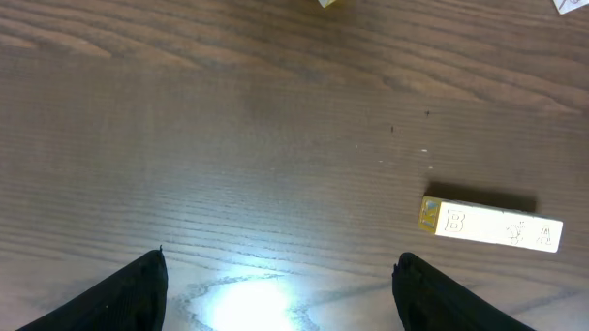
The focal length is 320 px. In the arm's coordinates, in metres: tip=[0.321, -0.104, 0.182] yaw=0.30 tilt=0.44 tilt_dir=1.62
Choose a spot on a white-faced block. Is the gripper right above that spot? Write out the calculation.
White-faced block: pixel (573, 1)
Spot straight below the gripper: (255, 187)
Offset right in the picture ≈ 0.288 m
Offset up in the picture ≈ 0.173 m
Picture right, in the arm's axes = (cos(yaw), sin(yaw)) = (cos(0.30), sin(0.30)) = (0.955, 0.296)
Picture up, in the arm's axes = (-sin(yaw), cos(yaw)) = (-0.296, 0.955)
Move = offset right · picture right + offset up · picture up = 0.288 · (0.955, 0.296) + 0.173 · (-0.296, 0.955) = (0.224, 0.250) m
New position = tip + move = (0.321, -0.104) + (0.224, 0.250) = (0.545, 0.146) m
Length of the move = √(0.224² + 0.250²) = 0.336 m
Lined up (within 0.02 m)? 0.336 ≥ 0.02, so no
